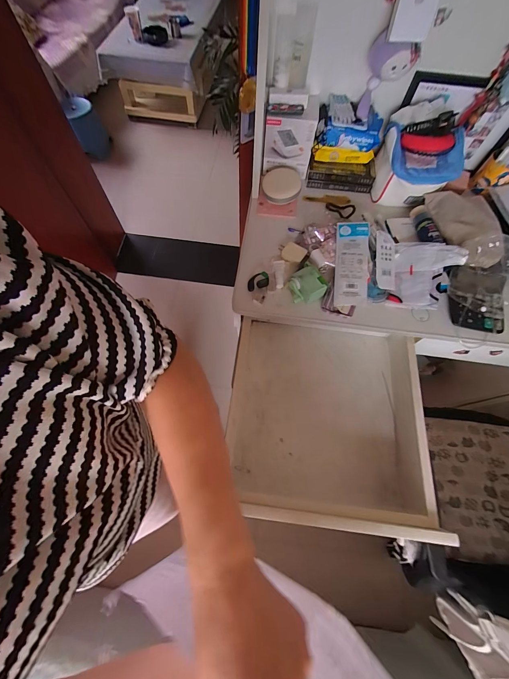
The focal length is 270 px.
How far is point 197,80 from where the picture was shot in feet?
5.624

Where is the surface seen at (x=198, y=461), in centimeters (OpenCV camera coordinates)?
(-4.9, 10.7, 24.2)

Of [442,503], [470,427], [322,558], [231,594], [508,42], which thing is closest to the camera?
[231,594]

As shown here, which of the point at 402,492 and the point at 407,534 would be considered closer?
the point at 407,534

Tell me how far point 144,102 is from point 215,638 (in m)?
2.715

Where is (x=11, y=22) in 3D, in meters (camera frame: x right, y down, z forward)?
(-0.799, -1.039, 0.865)

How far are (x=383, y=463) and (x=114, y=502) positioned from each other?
602mm

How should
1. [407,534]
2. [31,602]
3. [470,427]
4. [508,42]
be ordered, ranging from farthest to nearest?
[470,427] → [508,42] → [407,534] → [31,602]

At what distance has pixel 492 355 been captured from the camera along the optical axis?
718mm

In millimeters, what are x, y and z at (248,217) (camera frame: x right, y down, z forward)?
(-17, -342, 761)

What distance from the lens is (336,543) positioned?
117.7 cm

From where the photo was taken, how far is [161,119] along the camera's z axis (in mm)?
2041

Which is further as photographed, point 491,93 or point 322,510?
point 491,93

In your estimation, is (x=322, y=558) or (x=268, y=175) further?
(x=322, y=558)

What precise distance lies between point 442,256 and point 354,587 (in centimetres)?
123.1

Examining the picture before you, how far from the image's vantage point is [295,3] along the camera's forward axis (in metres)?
0.539

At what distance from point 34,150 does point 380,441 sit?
1710 mm

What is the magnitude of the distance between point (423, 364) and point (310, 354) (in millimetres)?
776

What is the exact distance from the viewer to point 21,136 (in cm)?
110.7

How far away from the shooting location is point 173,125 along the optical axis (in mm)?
2065

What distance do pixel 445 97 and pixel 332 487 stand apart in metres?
0.968

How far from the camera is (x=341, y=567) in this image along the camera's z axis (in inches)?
44.44

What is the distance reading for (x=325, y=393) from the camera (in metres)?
0.714
